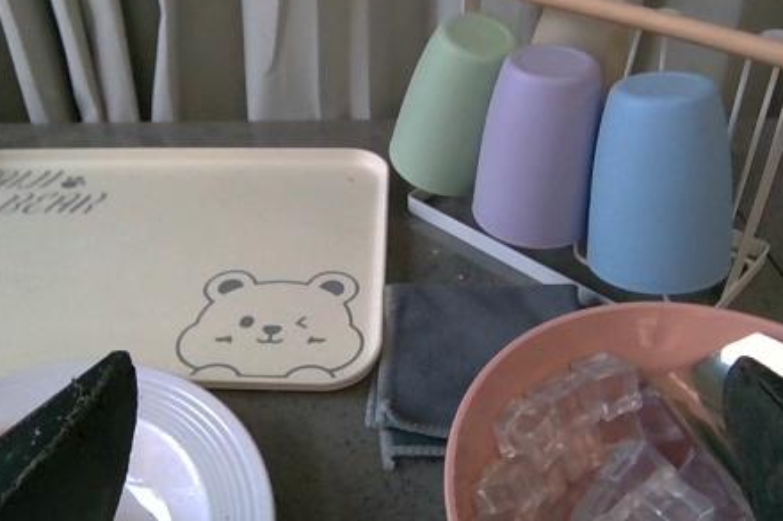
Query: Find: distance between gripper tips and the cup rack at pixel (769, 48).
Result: 14.0 in.
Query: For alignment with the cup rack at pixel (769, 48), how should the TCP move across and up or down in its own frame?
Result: Right by 7.9 in, down by 1.6 in.
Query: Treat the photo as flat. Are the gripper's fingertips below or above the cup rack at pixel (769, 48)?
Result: Below.
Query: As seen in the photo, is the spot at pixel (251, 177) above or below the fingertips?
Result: Above.
